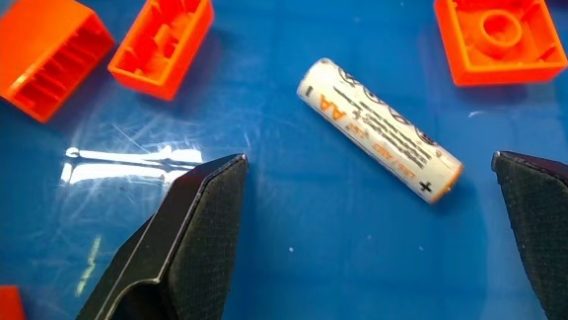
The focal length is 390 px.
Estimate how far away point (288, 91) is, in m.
0.12
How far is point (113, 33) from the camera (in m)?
0.13
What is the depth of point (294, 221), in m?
0.11
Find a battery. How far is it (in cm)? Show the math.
Pixel: (376, 126)
Edges: (306, 72), (451, 187)
Apparent size = sqrt((451 - 306)^2 + (187 - 72)^2) = 185 px
Real size ≈ 5.1 cm
Distance = focal length * real size / apparent size = 390 * 5.1 / 185 = 10.8 cm
